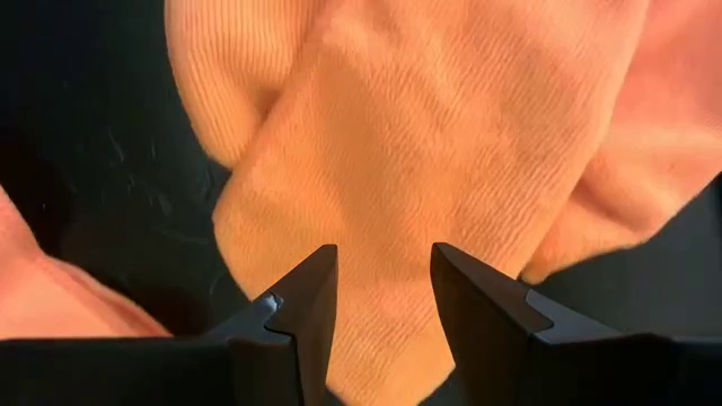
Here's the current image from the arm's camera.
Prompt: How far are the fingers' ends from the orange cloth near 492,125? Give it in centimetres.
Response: ~6.7 cm

